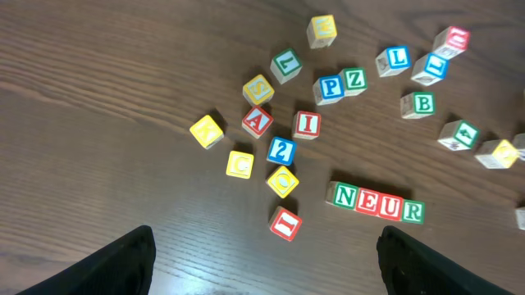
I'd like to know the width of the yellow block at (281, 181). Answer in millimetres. Maybe 30 millimetres.
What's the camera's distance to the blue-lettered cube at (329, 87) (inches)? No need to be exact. About 14 inches from the camera.
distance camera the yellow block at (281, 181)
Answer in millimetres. Around 327 millimetres.
